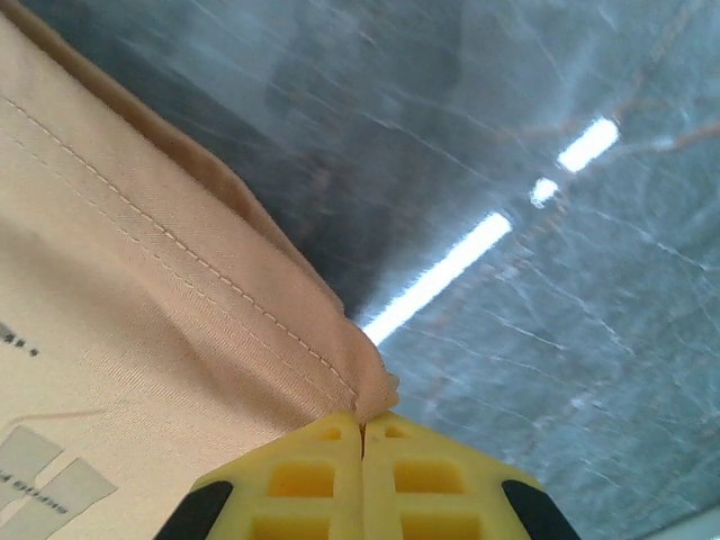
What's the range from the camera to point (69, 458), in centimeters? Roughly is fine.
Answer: 15 cm
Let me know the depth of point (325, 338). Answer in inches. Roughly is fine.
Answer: 4 in
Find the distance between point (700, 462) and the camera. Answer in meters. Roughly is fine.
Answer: 0.15 m
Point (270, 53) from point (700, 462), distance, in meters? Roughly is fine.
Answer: 0.18 m
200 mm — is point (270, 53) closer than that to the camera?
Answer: yes
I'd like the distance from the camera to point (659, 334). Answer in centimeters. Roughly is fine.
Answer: 12 cm
